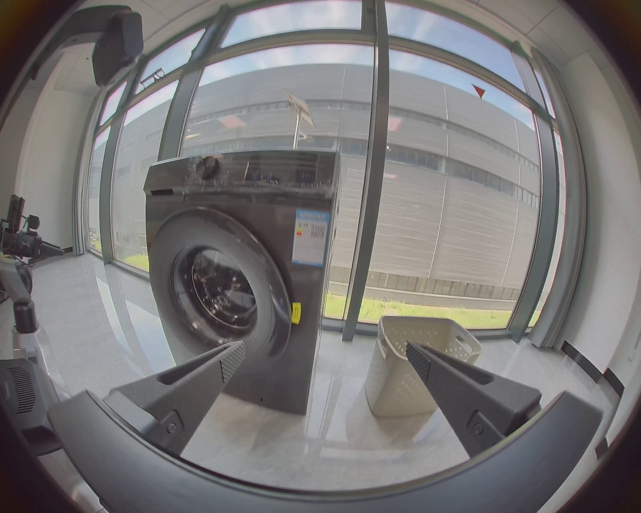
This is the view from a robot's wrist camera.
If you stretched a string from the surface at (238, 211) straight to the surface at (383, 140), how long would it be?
approx. 762 millimeters
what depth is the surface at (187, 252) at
approx. 399 millimeters
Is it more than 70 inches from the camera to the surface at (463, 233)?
no
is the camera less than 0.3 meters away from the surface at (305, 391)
no
